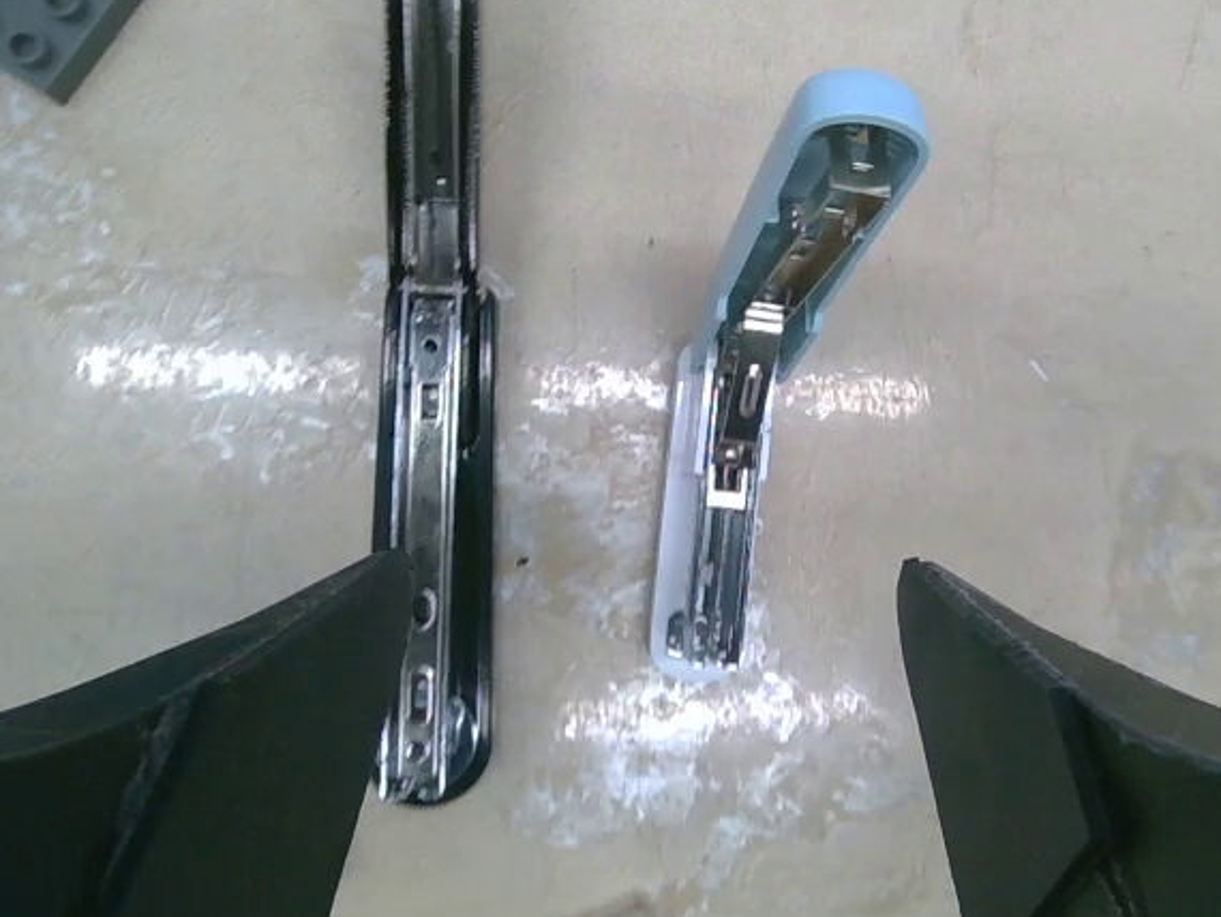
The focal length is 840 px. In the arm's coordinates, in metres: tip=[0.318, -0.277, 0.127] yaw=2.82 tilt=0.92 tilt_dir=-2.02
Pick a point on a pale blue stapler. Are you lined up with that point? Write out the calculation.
Pale blue stapler: at (761, 393)
Going straight down, the gripper lands at: (604, 543)
Error right in the picture ≈ 0.039 m
Error up in the picture ≈ 0.044 m
Picture right, in the arm's axes = (cos(yaw), sin(yaw)) = (cos(2.82), sin(2.82)) = (-0.949, 0.316)
Picture up, in the arm's axes = (-sin(yaw), cos(yaw)) = (-0.316, -0.949)
Move = error right × picture right + error up × picture up = 0.039 × (-0.949, 0.316) + 0.044 × (-0.316, -0.949) = (-0.051, -0.029) m
Goal = tip + move = (0.318, -0.277) + (-0.051, -0.029) = (0.267, -0.306) m
Length of the move = √((-0.051)² + (-0.029)²) = 0.059 m
Lined up (within 0.02 m)? 0.059 ≥ 0.02, so no
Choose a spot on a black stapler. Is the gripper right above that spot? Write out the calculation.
Black stapler: at (431, 412)
Going straight down, the gripper lands at: (604, 543)
Error right in the picture ≈ -0.048 m
Error up in the picture ≈ 0.038 m
Picture right, in the arm's axes = (cos(yaw), sin(yaw)) = (cos(2.82), sin(2.82)) = (-0.949, 0.316)
Picture up, in the arm's axes = (-sin(yaw), cos(yaw)) = (-0.316, -0.949)
Move = error right × picture right + error up × picture up = -0.048 × (-0.949, 0.316) + 0.038 × (-0.316, -0.949) = (0.034, -0.051) m
Goal = tip + move = (0.318, -0.277) + (0.034, -0.051) = (0.352, -0.328) m
Length of the move = √(0.034² + (-0.051)²) = 0.061 m
Lined up (within 0.02 m)? 0.061 ≥ 0.02, so no
